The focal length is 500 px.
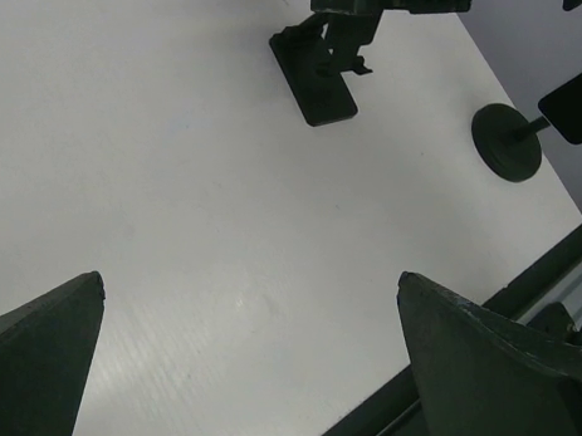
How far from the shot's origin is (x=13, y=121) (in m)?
0.383

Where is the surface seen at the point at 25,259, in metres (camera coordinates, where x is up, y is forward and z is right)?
(-0.031, 0.353, -0.198)

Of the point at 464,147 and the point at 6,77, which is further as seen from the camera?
the point at 464,147

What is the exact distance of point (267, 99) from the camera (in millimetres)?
515

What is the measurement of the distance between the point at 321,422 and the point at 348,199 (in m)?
0.222

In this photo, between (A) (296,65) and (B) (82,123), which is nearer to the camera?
(B) (82,123)

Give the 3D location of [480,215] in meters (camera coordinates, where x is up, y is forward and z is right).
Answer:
(0.003, 0.611, 0.228)

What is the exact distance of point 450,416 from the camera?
11.2 centimetres

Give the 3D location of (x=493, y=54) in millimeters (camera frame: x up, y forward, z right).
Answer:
(251, 780, 309)

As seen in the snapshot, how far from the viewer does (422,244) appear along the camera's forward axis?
1.803ft

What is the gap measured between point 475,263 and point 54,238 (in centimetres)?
44.7

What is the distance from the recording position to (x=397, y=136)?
0.589 meters

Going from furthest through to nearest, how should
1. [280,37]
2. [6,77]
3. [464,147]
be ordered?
1. [464,147]
2. [280,37]
3. [6,77]

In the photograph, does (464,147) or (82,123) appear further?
(464,147)

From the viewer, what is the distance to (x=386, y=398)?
463 mm

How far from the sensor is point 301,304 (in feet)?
1.483

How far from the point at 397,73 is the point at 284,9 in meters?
0.163

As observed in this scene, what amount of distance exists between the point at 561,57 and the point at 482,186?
24.6 centimetres

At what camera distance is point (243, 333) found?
41.6 centimetres

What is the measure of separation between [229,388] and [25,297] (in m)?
0.172

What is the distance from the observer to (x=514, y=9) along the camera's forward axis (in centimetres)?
73.6

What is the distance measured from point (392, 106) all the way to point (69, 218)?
0.395 metres

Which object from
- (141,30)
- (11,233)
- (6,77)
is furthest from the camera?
(141,30)
